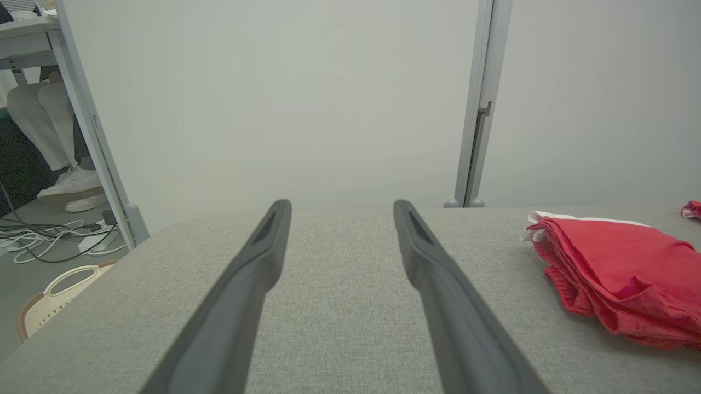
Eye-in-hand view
Estimate how far from the lens the surface at x=321, y=380 is. (in cm)
20.6

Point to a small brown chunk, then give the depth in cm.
No small brown chunk in view.

Give a pixel on any table, and its distance along the optical axis in cm.
x=339, y=306, 26.9 centimetres

